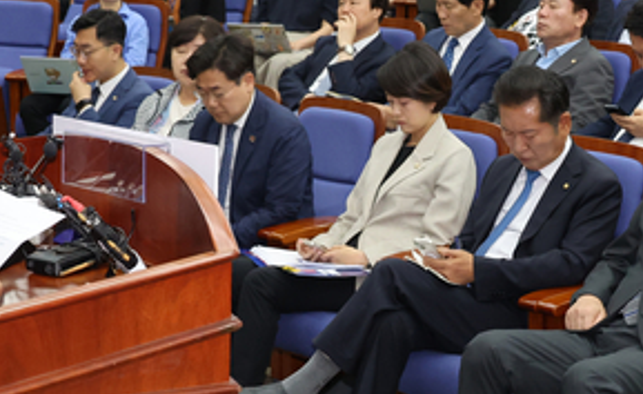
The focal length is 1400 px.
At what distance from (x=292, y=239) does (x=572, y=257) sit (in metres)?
0.82

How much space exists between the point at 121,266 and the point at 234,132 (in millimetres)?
2107

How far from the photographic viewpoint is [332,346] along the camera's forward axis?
3.37 m

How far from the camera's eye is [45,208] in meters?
1.94

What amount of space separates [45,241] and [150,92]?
2.77 meters

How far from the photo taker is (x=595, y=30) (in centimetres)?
569

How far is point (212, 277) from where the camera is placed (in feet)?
6.18

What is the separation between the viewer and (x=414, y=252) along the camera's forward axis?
3417mm

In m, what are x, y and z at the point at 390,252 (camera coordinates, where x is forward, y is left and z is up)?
(3.58, -0.18, -0.14)

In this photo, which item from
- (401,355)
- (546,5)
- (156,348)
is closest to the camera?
(156,348)

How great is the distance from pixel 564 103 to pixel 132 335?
5.85 ft

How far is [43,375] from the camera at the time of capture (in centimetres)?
169

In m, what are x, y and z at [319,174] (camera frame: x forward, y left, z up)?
(4.15, 0.01, 0.07)

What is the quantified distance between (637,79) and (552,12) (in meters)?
0.40

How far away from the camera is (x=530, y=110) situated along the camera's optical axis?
3289 mm

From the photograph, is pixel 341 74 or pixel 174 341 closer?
pixel 174 341

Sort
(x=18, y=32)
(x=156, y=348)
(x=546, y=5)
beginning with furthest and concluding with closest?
(x=18, y=32) → (x=546, y=5) → (x=156, y=348)

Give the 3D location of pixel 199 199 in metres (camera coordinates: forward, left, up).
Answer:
(2.02, 0.18, 0.00)

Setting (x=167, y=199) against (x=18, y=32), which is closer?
(x=167, y=199)

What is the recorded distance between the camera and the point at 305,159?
3936 mm

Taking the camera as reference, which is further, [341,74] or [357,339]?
[341,74]

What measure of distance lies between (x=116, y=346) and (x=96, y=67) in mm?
3242

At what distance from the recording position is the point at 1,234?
6.08 feet
